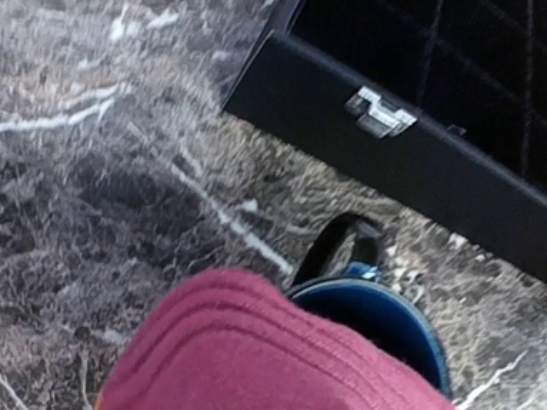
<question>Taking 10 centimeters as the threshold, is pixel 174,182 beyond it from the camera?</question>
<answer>yes</answer>
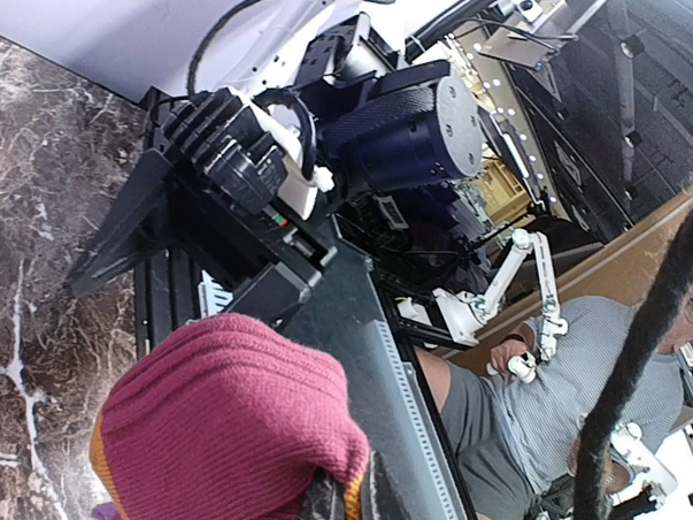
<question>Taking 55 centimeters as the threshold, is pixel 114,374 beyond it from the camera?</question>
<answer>no</answer>
